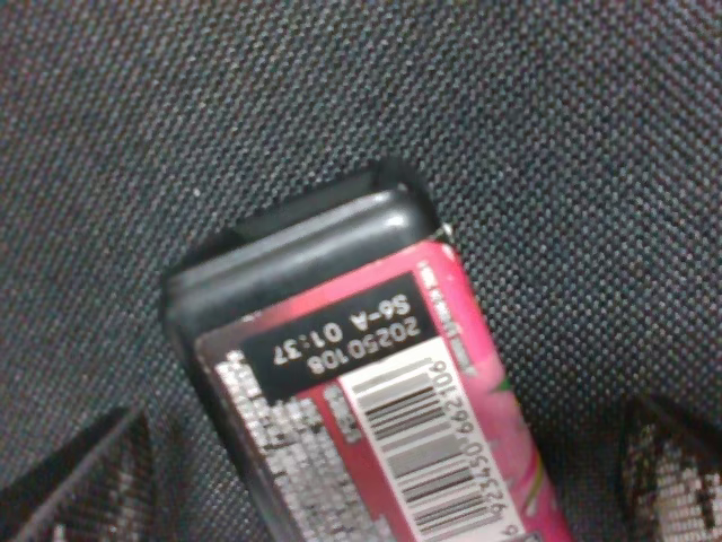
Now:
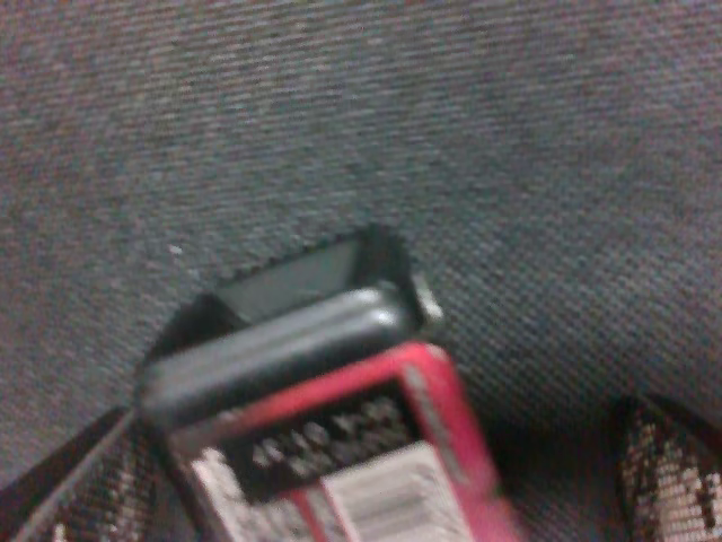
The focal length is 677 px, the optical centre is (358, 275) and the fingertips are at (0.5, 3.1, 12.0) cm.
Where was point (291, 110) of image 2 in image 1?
[308, 45]
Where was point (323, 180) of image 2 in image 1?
[340, 115]
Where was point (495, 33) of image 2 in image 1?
out of view
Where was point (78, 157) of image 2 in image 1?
[104, 104]
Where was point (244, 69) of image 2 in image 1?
[262, 7]
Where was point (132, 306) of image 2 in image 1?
[154, 251]
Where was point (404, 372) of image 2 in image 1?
[417, 269]
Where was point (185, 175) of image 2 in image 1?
[206, 117]
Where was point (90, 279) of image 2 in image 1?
[116, 226]
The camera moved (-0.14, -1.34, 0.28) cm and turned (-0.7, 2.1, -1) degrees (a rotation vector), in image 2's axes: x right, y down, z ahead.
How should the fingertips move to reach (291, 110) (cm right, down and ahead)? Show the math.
In image 1: (308, 45)
Lens distortion: small
Without the rotation = (308, 45) rotated by (0.7, -2.1, 1) degrees = (287, 34)
Parallax in y = 34 - 110 = -76 px
Pixels from centre = 34 - 275 = -241 px
Depth = (focal length · move down - pixels from centre · move ahead) / parallax = (677 · (-1.34) - (-241) · 0.28) / (-76) = (-907.18 - (-67.48)) / (-76) = -839.7 / (-76) = 11.0 cm
Right of the camera = (x - centre x) · depth / focal length = (291 - 358) · 11.0 / 677 = -1.1 cm
Down from the camera = (y - centre y) · depth / focal length = (110 - 275) · 11.0 / 677 = -2.7 cm
Offset = (right, down, depth) - fingertips = (-1.1, -2.7, 11.0) - (0.5, 3.1, 12.0) = (-1.6, -5.8, -1.0) cm
Between the fingers? no
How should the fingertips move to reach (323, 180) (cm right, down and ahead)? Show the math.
In image 1: (340, 115)
Lens distortion: small
Without the rotation = (340, 115) rotated by (0.7, -2.1, 1) degrees = (318, 105)
Parallax in y = 105 - 180 = -75 px
Pixels from centre = 105 - 275 = -170 px
Depth = (focal length · move down - pixels from centre · move ahead) / parallax = (677 · (-1.34) - (-170) · 0.28) / (-75) = (-907.18 - (-47.6)) / (-75) = -859.58 / (-75) = 11.5 cm
Right of the camera = (x - centre x) · depth / focal length = (323 - 358) · 11.5 / 677 = -0.6 cm
Down from the camera = (y - centre y) · depth / focal length = (180 - 275) · 11.5 / 677 = -1.6 cm
Offset = (right, down, depth) - fingertips = (-0.6, -1.6, 11.5) - (0.5, 3.1, 12.0) = (-1.1, -4.7, -0.5) cm
Between the fingers? no
